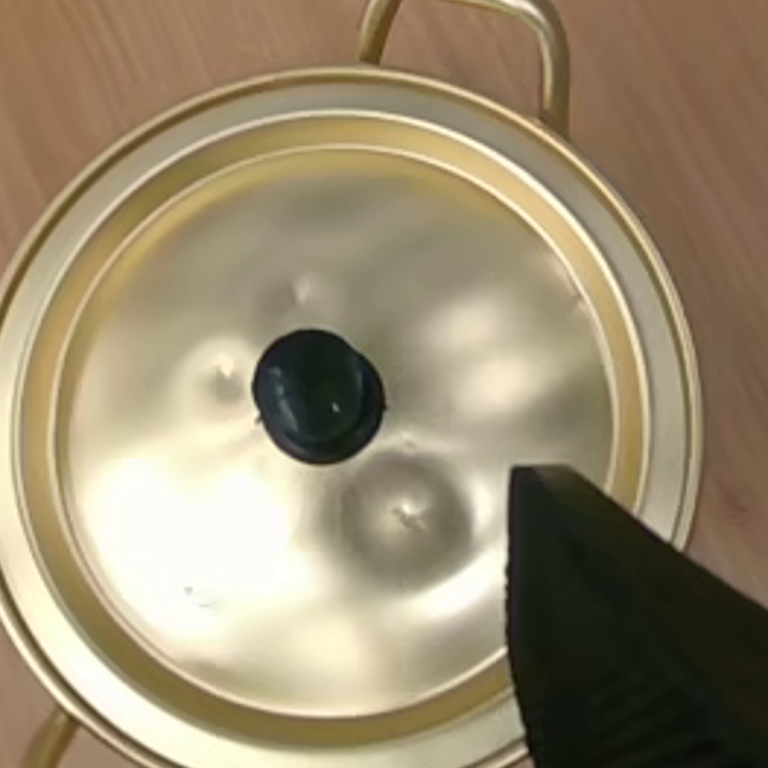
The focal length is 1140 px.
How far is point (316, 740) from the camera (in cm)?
24.3
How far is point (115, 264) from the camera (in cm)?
28.9
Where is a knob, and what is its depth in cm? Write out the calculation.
Location: (316, 389)
Endpoints: (267, 348), (364, 445)
Size in pixels = sqrt((364 - 267)^2 + (445 - 348)^2) = 137 px
True size ≈ 3.0 cm
Depth = focal length * true size / size in pixels = 1140 * 3.0 / 137 = 25.0 cm
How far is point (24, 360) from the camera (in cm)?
28.1
